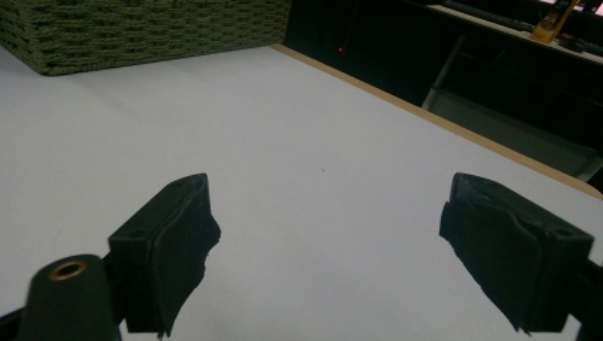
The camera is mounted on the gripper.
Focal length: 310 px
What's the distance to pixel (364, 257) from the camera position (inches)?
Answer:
8.2 inches
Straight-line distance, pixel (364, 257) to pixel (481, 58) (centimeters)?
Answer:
152.7 centimeters
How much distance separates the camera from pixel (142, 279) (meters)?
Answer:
0.063 meters
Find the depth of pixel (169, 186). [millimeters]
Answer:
86 millimeters
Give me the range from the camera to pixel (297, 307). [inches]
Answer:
6.6 inches
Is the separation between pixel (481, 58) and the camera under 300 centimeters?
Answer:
yes
